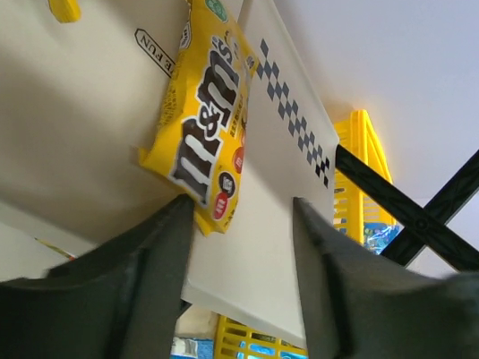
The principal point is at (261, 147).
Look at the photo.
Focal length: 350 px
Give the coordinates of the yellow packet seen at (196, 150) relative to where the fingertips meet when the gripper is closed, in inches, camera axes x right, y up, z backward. (-0.8, 0.9, -0.1)
